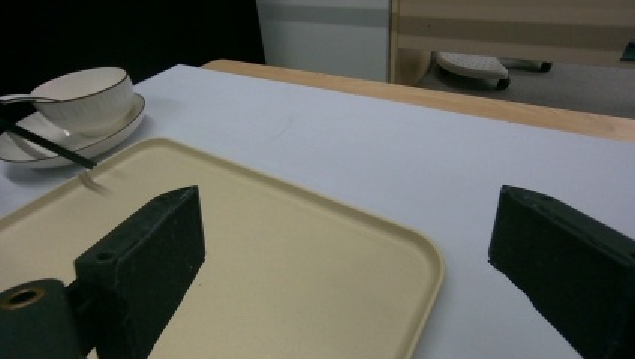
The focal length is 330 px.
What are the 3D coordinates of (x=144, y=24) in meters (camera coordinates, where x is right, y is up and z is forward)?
(-0.636, 0.571, 1.192)

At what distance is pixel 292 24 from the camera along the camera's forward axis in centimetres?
154.8

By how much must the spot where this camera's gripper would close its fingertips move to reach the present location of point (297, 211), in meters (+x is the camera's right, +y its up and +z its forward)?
(-0.026, -0.023, 0.180)

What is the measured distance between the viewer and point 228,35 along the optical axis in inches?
59.45

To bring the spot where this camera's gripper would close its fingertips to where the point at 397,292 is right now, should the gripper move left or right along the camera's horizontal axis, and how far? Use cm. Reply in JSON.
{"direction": "right", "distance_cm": 4.6}

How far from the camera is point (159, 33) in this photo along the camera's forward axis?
1245 mm

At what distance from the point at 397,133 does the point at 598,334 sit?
331mm

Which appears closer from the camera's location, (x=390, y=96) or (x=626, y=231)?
(x=626, y=231)

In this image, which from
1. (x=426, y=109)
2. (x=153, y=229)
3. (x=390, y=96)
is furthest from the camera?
(x=390, y=96)

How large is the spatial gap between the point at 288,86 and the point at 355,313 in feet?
1.29

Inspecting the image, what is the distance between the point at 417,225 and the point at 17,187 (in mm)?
438

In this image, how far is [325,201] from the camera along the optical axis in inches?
11.35

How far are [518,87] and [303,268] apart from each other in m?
1.75

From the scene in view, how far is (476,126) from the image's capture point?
376mm

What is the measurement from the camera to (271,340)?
8.05 inches

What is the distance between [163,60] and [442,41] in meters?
1.09

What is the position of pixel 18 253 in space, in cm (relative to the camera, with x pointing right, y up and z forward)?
(-26.3, -6.6, 28.5)

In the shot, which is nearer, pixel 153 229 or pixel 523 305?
pixel 153 229

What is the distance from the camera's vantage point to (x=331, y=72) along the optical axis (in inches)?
63.48

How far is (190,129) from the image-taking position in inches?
17.19

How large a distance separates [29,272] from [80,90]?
29.5 centimetres

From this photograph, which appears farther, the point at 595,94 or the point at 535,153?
the point at 595,94

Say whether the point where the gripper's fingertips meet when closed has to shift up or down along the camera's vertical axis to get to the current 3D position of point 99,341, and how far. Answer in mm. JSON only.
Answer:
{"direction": "down", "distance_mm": 25}

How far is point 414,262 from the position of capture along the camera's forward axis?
0.24 metres

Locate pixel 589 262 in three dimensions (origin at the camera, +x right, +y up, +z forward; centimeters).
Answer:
(5.2, -1.6, 6.1)

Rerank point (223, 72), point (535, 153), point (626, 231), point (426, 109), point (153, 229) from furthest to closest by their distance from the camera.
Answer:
point (223, 72) → point (426, 109) → point (535, 153) → point (626, 231) → point (153, 229)

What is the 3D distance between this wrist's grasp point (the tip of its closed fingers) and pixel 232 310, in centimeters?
15.4
